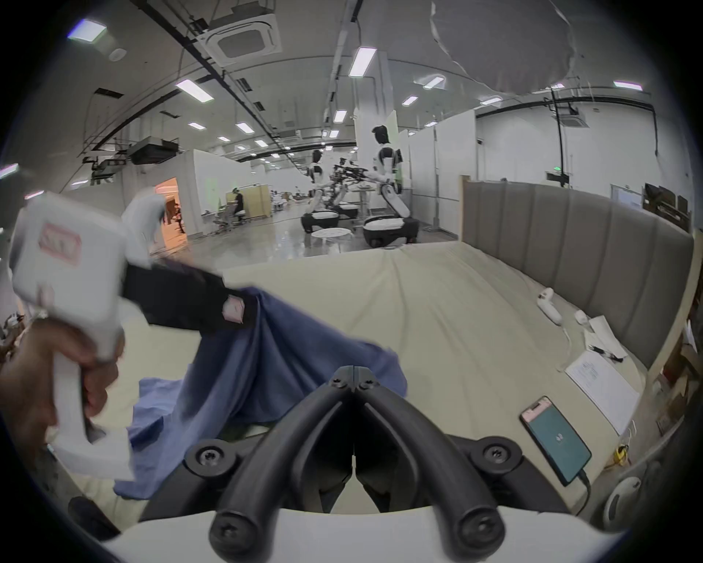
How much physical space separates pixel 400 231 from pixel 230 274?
204.4 cm

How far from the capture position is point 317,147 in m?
7.040

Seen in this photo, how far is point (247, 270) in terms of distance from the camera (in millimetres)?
934

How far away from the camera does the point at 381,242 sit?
100.73 inches

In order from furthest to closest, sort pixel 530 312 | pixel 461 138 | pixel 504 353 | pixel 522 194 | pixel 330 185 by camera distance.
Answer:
1. pixel 330 185
2. pixel 461 138
3. pixel 522 194
4. pixel 530 312
5. pixel 504 353

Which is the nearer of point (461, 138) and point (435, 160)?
point (461, 138)

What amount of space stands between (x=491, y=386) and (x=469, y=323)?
186 mm

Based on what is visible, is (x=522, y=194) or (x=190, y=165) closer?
(x=522, y=194)

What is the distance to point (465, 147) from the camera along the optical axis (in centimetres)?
207.6

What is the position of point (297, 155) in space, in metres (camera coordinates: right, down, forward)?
(-2.093, -4.939, 7.008)

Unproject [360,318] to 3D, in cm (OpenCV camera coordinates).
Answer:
(2.2, 9.2, 51.8)

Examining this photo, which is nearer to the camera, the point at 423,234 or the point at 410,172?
the point at 423,234

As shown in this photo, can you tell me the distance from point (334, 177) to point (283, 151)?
495.3cm

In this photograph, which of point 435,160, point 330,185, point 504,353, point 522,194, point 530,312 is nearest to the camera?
point 504,353

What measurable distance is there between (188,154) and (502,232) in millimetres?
8369

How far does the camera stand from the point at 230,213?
19.400ft

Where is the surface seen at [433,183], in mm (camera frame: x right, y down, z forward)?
(1395, -1679, 3132)

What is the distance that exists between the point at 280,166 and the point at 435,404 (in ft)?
28.816

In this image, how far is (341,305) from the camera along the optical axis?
579 mm

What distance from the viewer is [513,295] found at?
0.518 metres

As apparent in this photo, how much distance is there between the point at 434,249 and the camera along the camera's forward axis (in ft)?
3.221

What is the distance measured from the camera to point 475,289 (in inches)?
23.00

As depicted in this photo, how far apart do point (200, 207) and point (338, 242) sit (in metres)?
6.819
